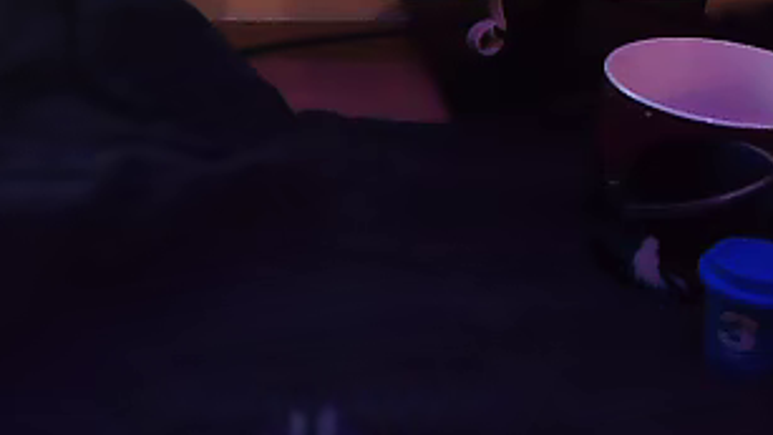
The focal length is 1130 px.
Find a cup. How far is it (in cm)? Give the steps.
Pixel: (756, 282)
Opposite edges: (759, 240), (759, 373)
Size in the image = 373 - 240 = 133 px
Physical size ≈ 4.4 cm
Depth = focal length × physical size / size in the image = 1130 × 4.4 / 133 = 37.4 cm
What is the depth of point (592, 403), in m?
0.368
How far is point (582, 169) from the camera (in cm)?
50.1
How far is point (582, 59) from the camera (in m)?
0.611
